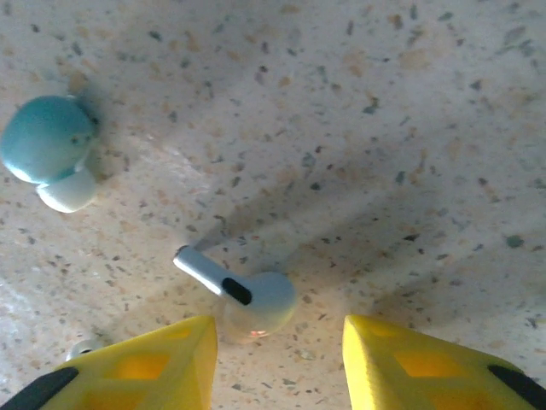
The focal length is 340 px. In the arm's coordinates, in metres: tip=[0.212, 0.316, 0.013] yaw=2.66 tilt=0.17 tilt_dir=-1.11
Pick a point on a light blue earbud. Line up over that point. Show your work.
Light blue earbud: pixel (46, 146)
Where the gripper would land: (279, 332)
Gap right in the picture ≈ -0.050 m
Gap up in the picture ≈ 0.053 m
Picture right, in the arm's axes = (cos(yaw), sin(yaw)) = (cos(2.66), sin(2.66)) = (-0.886, 0.463)
Picture up, in the arm's axes = (-sin(yaw), cos(yaw)) = (-0.463, -0.886)
Move = gap right × picture right + gap up × picture up = -0.050 × (-0.886, 0.463) + 0.053 × (-0.463, -0.886) = (0.020, -0.070) m
Goal = tip + move = (0.212, 0.316) + (0.020, -0.070) = (0.232, 0.246) m
Length of the move = √(0.020² + (-0.070)²) = 0.073 m
Lined up already (within 0.02 m)? 0.073 ≥ 0.02, so no
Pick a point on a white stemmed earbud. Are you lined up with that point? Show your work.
White stemmed earbud: pixel (248, 295)
Where the gripper would land: (279, 332)
Gap right in the picture ≈ -0.008 m
Gap up in the picture ≈ 0.013 m
Picture right, in the arm's axes = (cos(yaw), sin(yaw)) = (cos(2.66), sin(2.66)) = (-0.886, 0.463)
Picture up, in the arm's axes = (-sin(yaw), cos(yaw)) = (-0.463, -0.886)
Move = gap right × picture right + gap up × picture up = -0.008 × (-0.886, 0.463) + 0.013 × (-0.463, -0.886) = (0.001, -0.015) m
Goal = tip + move = (0.212, 0.316) + (0.001, -0.015) = (0.213, 0.301) m
Length of the move = √(0.001² + (-0.015)²) = 0.015 m
Lined up (within 0.02 m)? 0.015 < 0.02, so yes
